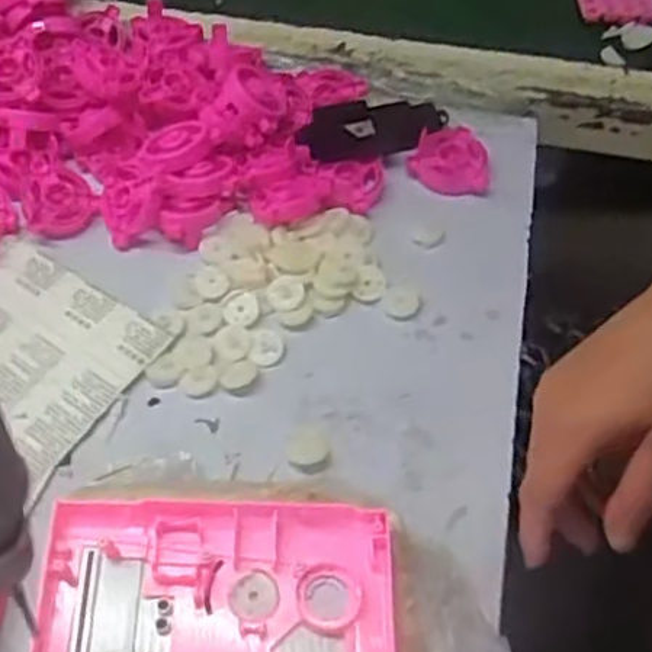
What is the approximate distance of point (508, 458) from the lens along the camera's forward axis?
49.2 cm

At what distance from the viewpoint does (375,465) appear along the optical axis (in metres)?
0.49

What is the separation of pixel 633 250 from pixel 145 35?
1.779ft

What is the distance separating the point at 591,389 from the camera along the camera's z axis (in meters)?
0.43

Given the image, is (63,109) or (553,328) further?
(553,328)

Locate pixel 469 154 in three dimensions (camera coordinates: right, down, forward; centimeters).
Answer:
(9.7, -11.8, 60.9)

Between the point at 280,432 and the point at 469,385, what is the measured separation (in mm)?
114

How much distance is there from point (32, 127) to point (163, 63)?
0.11 m

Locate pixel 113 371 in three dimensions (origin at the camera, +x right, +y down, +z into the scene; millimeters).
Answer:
(-127, 27, 507)

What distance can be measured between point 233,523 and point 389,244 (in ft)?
0.77

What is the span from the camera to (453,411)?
1.669 ft

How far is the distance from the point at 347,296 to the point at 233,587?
0.20 meters

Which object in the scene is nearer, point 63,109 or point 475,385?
point 475,385

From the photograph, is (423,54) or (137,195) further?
(423,54)

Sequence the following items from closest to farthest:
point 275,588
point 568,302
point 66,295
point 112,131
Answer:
point 275,588 < point 66,295 < point 112,131 < point 568,302

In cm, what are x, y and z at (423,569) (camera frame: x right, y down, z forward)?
(4.5, 11.6, 42.2)

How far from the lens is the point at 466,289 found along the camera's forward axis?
554 millimetres

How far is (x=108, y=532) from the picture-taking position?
0.41 m

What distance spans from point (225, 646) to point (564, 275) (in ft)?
2.05

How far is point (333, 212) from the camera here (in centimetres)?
58.0

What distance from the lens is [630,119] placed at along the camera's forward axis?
64.9 cm

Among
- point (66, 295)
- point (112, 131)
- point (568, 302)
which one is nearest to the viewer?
point (66, 295)

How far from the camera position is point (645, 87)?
0.65 meters
